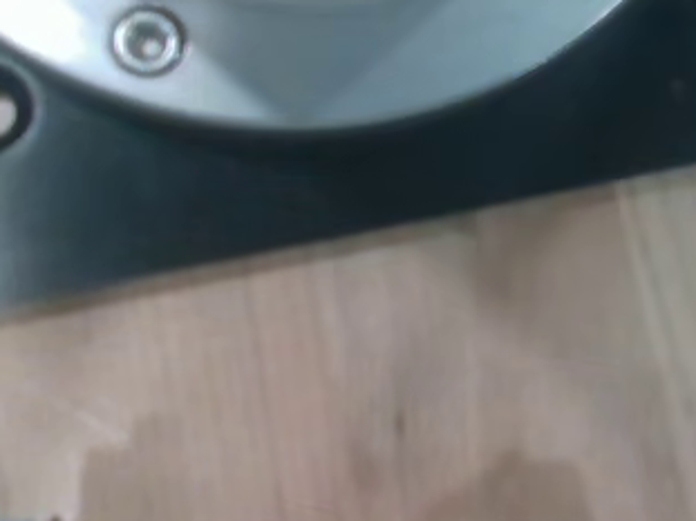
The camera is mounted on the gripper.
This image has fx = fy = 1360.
Not the pixel distance, the real one: how far is pixel 177,459 from pixel 540,83? (in centimetres) Digits only. Answer: 6.7
Is pixel 276,7 set back farther from the camera than pixel 177,459? Answer: nope
Along the viewing direction, how far away is pixel 276,287? (in centimetres) Digits only. Answer: 18.2
How far does the camera sit from pixel 571,349? (in centimetres) Digits only. Answer: 18.2
Tell me how far into the scene pixel 540,83 sits, measured from the camera. (in centimetres) Digits only. Answer: 16.2
